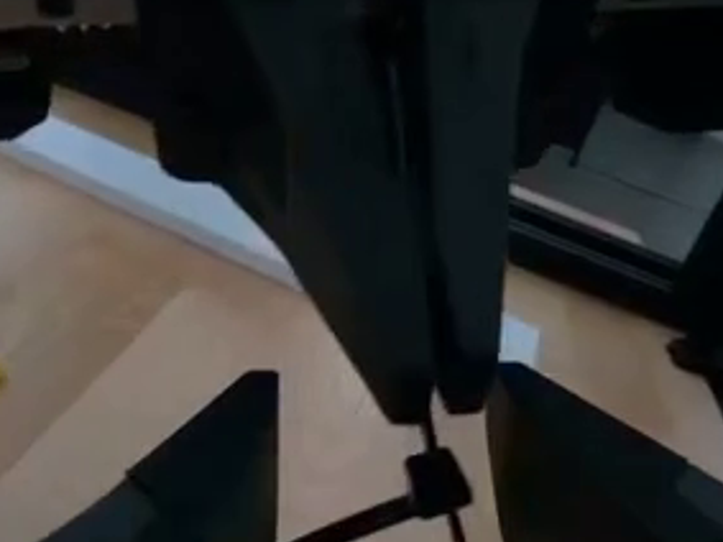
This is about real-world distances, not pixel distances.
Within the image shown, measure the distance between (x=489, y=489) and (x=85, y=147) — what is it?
26.0 cm

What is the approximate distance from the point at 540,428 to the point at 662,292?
43.1 centimetres

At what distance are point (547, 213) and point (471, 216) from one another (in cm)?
44.8

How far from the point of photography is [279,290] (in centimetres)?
35.8

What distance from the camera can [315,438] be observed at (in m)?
0.272

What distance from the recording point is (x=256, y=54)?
10.8cm

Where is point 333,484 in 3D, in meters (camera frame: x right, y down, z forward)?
(-0.009, 0.066, 0.255)

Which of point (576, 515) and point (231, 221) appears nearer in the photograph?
point (576, 515)

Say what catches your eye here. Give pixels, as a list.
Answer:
- zip tie (430, 489)

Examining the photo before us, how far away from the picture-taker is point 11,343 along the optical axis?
0.257 m

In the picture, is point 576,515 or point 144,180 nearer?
point 576,515

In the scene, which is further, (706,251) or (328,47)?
(706,251)

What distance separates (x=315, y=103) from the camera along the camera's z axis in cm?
10.5

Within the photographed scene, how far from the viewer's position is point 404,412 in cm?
9.4

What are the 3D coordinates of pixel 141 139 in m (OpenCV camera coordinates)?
(-0.123, -0.074, 0.454)

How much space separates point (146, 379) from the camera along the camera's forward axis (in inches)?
10.50

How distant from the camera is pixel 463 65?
0.340 feet

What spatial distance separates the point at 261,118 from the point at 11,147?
310mm
